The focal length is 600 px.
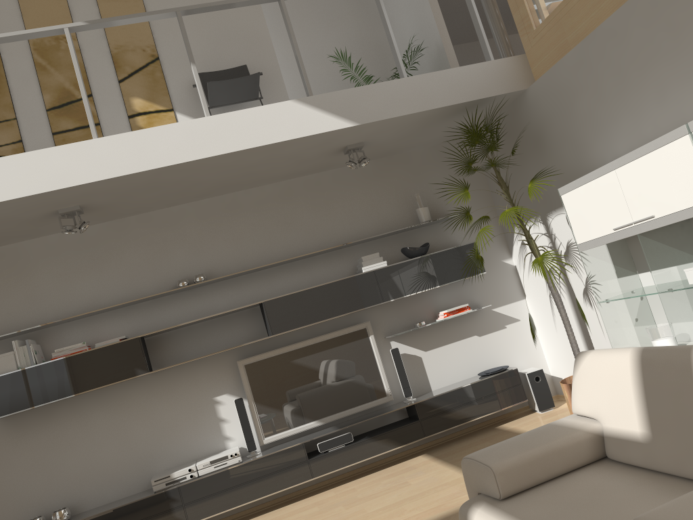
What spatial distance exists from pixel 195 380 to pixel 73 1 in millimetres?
3564

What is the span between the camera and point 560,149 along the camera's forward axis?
15.7 ft

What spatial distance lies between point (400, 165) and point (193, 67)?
2.22 meters

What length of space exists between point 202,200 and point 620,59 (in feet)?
11.4

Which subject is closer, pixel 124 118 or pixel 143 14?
pixel 143 14

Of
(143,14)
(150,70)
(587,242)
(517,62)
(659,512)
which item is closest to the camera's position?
(659,512)

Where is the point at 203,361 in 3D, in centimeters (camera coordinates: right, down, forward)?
(-122, 86, 512)

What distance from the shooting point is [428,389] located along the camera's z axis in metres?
5.51

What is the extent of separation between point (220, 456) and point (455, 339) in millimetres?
2342

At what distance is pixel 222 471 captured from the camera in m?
4.73

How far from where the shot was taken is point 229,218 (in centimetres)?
538

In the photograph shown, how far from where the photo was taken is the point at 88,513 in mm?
4607

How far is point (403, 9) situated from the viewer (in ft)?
22.5

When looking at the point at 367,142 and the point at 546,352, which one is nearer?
the point at 367,142

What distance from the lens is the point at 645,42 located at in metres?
3.73

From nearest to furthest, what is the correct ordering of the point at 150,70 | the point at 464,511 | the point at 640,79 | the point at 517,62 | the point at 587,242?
the point at 464,511, the point at 640,79, the point at 587,242, the point at 517,62, the point at 150,70

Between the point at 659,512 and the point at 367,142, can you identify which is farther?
the point at 367,142

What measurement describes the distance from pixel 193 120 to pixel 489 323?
328cm

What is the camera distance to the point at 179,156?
14.0 feet

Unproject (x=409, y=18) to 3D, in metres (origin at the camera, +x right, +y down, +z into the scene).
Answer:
(0.71, -2.73, 6.78)

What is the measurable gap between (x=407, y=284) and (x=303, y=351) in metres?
1.08

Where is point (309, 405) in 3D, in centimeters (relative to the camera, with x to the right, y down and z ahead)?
(-32, 125, 517)

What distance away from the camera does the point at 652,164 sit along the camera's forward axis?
134 inches
